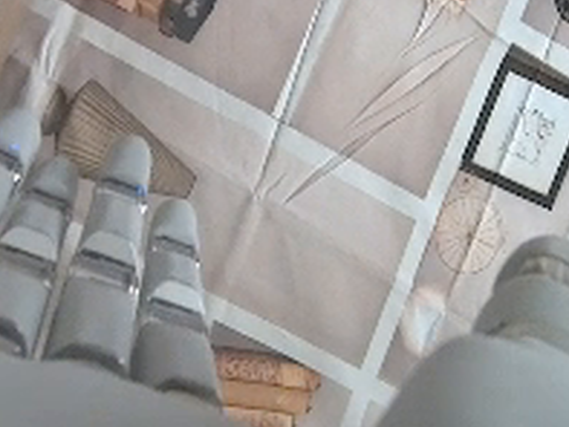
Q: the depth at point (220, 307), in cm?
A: Roughly 55.5cm
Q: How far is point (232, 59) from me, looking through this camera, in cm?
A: Roughly 55.8cm
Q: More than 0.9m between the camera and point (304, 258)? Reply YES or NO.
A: NO
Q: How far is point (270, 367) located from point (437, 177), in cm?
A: Roughly 21.9cm
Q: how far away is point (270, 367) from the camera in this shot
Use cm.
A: Roughly 56.8cm
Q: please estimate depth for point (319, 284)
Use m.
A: Roughly 0.581m
